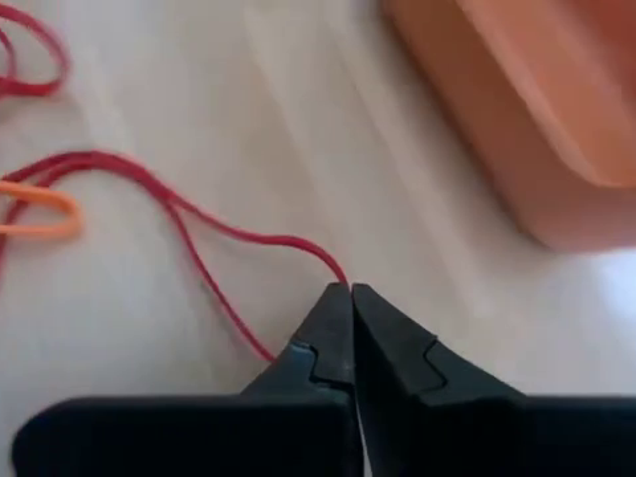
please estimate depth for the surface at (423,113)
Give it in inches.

Around 6.6 inches.

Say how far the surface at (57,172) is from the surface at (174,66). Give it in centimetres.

Somewhere around 5.1 centimetres.

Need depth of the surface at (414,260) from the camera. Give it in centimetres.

14.7 centimetres, roughly.

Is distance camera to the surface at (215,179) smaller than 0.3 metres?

yes

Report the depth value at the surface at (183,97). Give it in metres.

The surface at (183,97) sits about 0.138 metres away.

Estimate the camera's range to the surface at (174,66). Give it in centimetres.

Approximately 14.0 centimetres.

